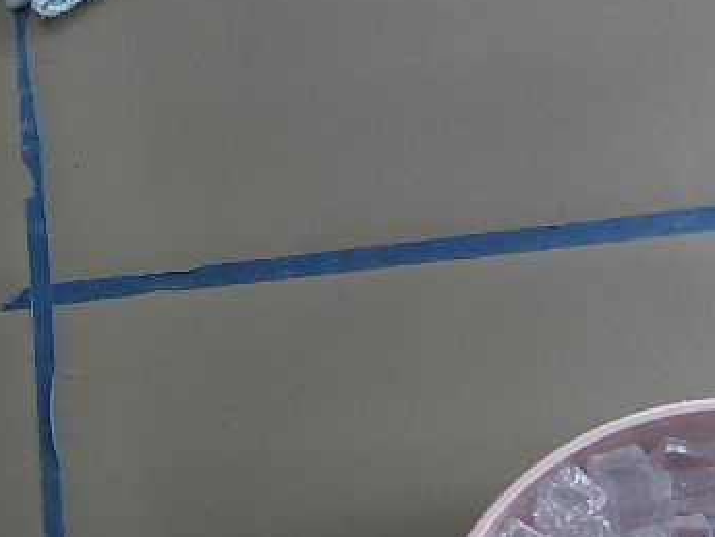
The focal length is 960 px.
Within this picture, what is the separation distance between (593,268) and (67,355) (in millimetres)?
234

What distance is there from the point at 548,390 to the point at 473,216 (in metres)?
0.080

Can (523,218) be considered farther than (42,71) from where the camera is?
No

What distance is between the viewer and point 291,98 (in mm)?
426

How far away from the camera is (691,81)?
405mm

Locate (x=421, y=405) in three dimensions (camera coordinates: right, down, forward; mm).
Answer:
(27, 58, 407)

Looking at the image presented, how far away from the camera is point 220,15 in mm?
434

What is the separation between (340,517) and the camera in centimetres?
40.7

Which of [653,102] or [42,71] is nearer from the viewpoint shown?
[653,102]

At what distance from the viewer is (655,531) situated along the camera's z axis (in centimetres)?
34.0

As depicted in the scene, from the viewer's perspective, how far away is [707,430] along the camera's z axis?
33.1 cm

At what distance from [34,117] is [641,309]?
0.284 metres

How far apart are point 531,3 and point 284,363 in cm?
18.9

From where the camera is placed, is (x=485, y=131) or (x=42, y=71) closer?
(x=485, y=131)

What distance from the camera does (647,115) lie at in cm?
40.7

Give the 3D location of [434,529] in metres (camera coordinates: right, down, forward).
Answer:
(0.032, 0.109, 0.401)

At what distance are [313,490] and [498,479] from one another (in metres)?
0.078

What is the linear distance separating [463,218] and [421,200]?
0.064 ft

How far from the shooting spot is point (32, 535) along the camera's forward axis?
42.3 centimetres

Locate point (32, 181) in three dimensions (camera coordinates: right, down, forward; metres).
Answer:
(-0.150, -0.040, 0.438)

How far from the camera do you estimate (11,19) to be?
1.467 ft
